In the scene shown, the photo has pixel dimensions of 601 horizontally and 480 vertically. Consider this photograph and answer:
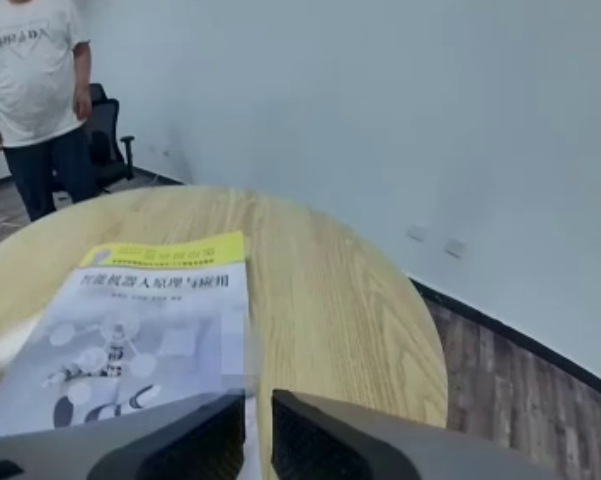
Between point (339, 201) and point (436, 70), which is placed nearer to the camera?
point (436, 70)

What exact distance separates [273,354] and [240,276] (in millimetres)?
93

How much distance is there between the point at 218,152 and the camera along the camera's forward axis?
6.529 ft

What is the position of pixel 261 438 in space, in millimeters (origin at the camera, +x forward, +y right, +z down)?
(136, -21, 127)

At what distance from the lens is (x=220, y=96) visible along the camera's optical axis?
1779 mm

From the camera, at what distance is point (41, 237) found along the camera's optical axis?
27.0 cm

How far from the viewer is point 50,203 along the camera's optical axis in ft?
3.264

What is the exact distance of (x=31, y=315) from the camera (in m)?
0.162

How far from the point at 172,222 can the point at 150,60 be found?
8.515 ft

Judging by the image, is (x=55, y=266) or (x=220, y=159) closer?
(x=55, y=266)

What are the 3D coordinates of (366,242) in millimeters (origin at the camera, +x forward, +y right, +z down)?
(409, 105, 3)

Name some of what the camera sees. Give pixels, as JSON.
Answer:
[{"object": "book", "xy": [135, 322]}]

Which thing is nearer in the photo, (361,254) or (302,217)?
(361,254)

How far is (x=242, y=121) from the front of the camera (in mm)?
1775

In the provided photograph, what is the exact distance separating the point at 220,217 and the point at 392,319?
0.963 feet

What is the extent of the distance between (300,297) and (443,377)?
16.0 cm

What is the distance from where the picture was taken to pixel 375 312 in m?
0.269

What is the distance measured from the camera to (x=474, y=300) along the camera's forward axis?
54.46 inches
